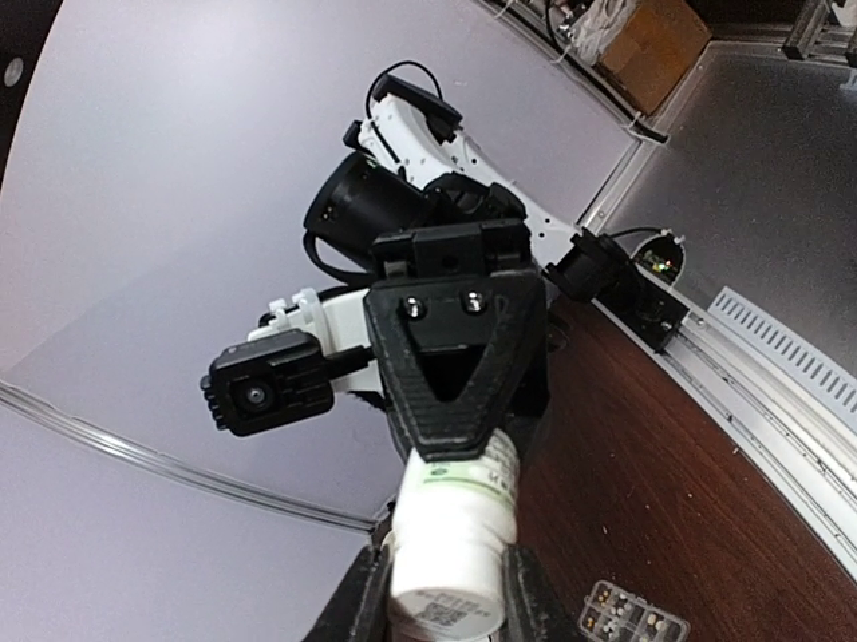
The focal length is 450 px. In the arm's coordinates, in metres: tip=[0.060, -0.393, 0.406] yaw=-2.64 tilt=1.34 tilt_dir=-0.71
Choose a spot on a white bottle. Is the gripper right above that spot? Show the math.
White bottle: at (453, 518)
Going straight down, the gripper lands at: (446, 567)
Offset right in the image: about 0.012 m
Offset up in the image: about 0.007 m
Image right, in the arm's axes = (cos(yaw), sin(yaw)) = (cos(-2.64), sin(-2.64)) = (-0.877, -0.481)
Image up, in the arm's axes = (-sin(yaw), cos(yaw)) = (0.481, -0.877)
Move = offset right * image right + offset up * image up = 0.012 * (-0.877, -0.481) + 0.007 * (0.481, -0.877) = (-0.007, -0.012) m
Target = tip + move = (0.060, -0.393) + (-0.007, -0.012) = (0.053, -0.405) m
Length of the move = sqrt((-0.007)^2 + (-0.012)^2) = 0.014 m
Lined up (within 0.02 m)? 0.014 < 0.02, so yes
